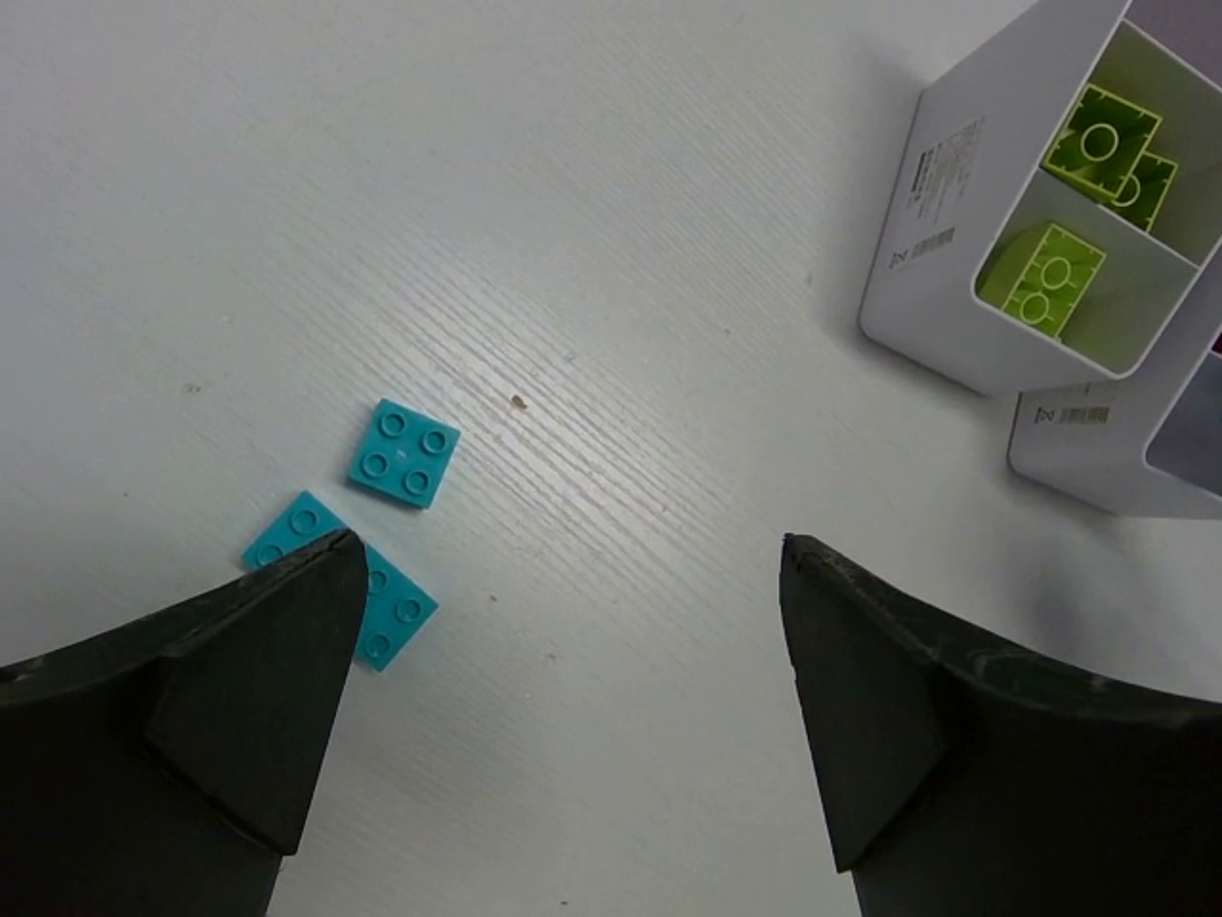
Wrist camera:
From the viewpoint of someone facing the lens, which side is the cyan lego at (405, 449) on when compared to the green brick at (1041, 276), left or right? Answer: right
If objects are stored in an array ordered by image column, with index 0 at the left, which gets the last index: the green brick at (1041, 276) or the cyan lego at (405, 449)? Answer: the green brick
